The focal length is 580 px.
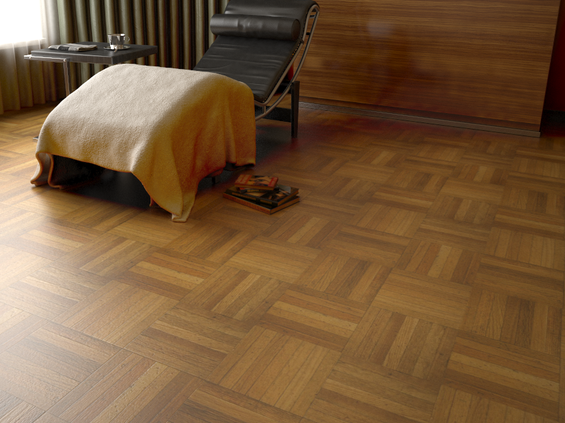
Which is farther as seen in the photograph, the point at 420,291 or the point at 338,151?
the point at 338,151

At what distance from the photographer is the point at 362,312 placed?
1.76 meters

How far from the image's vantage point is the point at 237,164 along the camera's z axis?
282 cm

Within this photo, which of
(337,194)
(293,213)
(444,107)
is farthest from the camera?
(444,107)

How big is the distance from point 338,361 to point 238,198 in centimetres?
109

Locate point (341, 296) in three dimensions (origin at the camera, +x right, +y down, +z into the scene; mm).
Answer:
(182, 261, 1840)

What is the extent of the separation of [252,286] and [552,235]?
1223 mm

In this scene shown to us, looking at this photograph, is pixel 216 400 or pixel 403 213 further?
pixel 403 213

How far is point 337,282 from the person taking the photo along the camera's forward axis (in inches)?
75.5

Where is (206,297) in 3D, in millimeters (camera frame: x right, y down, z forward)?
(-233, 263, 1808)

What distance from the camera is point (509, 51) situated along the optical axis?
3.47 metres

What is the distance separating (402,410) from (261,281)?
0.65 meters

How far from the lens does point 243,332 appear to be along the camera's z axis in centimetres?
165

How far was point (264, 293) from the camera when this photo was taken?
6.04 feet

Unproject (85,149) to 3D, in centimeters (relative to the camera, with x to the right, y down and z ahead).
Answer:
(-82, -26, 236)

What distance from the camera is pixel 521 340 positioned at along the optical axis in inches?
65.5

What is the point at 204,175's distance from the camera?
2.61 m

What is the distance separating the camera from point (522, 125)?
363 centimetres

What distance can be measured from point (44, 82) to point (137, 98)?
194cm

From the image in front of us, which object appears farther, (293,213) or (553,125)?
(553,125)

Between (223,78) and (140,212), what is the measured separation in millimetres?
731

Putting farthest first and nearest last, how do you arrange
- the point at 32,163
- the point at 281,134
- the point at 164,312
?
1. the point at 281,134
2. the point at 32,163
3. the point at 164,312

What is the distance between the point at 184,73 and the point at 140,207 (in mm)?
641
